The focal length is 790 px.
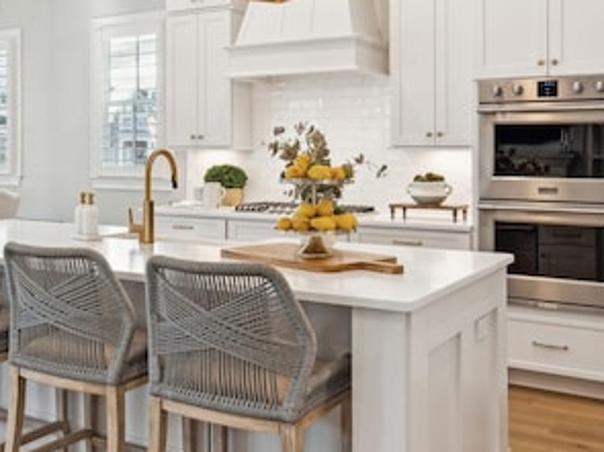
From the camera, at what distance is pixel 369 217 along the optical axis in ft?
16.1

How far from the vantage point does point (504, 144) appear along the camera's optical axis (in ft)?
15.1

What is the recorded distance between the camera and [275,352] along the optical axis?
2206mm

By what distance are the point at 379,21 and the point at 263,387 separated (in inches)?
144

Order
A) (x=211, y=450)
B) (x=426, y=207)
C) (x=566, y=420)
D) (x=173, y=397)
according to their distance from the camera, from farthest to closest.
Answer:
1. (x=426, y=207)
2. (x=566, y=420)
3. (x=211, y=450)
4. (x=173, y=397)

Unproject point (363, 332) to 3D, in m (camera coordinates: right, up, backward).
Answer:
(0.17, -0.30, -2.34)

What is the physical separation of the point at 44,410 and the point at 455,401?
5.60ft

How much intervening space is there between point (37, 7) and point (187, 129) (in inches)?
85.4

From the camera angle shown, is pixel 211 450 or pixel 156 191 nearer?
pixel 211 450

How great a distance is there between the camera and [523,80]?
4507 mm

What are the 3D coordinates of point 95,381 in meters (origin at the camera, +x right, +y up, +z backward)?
(-0.67, -0.50, -2.55)

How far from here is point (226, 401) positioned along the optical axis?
2.30 m

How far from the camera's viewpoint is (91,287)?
2.49 metres

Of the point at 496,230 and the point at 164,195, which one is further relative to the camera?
the point at 164,195

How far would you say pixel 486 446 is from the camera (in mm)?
3053

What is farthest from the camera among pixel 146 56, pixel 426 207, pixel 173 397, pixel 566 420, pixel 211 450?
pixel 146 56

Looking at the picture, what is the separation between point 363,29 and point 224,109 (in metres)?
1.18

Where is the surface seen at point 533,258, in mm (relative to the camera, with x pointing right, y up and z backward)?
(1235, -165, -4573)

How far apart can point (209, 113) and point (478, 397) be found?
11.0 feet

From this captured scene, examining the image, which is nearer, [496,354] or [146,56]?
[496,354]

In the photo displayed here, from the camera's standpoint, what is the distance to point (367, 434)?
235 cm

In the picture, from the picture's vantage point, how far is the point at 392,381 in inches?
90.9

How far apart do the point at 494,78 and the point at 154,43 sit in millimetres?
2821
